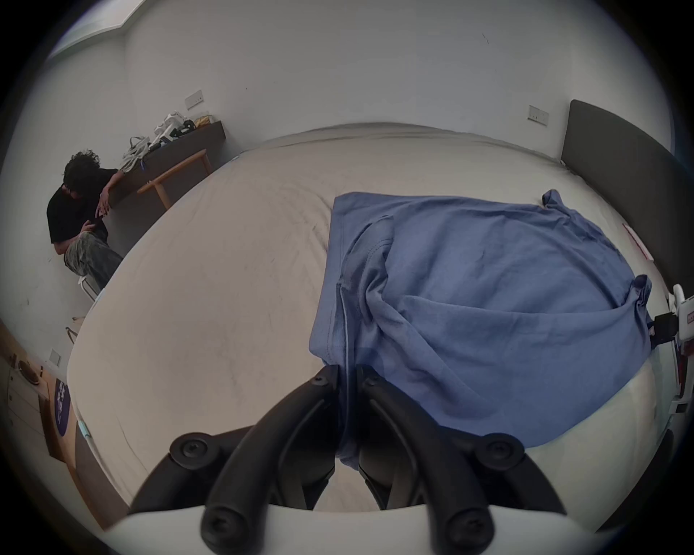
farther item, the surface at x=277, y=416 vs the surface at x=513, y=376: The surface at x=513, y=376
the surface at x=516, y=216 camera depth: 25.9 cm
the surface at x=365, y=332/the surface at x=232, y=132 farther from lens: The surface at x=232, y=132
